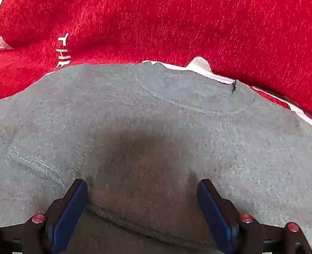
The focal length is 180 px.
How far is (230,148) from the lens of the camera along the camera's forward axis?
0.162 meters

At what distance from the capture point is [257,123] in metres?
0.191

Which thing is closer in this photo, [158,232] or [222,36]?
[158,232]

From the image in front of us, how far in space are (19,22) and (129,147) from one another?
13.61 inches

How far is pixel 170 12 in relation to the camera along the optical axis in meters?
0.213

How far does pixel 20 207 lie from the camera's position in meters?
0.100

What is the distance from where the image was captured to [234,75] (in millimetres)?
259

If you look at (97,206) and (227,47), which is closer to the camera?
(97,206)

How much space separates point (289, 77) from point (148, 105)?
0.226 m

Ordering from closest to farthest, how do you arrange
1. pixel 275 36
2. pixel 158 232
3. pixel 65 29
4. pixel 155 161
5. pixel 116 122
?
pixel 158 232
pixel 155 161
pixel 116 122
pixel 275 36
pixel 65 29

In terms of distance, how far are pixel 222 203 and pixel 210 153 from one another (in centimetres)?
7.3

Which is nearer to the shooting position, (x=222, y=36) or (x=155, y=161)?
(x=155, y=161)

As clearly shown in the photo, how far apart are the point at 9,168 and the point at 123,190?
4.27 inches

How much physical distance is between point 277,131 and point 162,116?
143mm

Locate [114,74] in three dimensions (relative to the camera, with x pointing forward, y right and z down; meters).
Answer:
(0.232, -0.054, -0.071)

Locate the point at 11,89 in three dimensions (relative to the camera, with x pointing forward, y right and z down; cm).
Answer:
(24.7, -26.1, -7.4)

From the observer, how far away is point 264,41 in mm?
203

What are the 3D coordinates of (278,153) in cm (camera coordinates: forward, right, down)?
(16.1, 13.4, 2.6)

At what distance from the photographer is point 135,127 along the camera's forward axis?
0.170 metres

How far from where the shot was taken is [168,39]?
252 mm

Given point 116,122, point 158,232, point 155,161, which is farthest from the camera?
point 116,122

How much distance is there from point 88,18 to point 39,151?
0.220 meters

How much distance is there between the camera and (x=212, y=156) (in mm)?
154
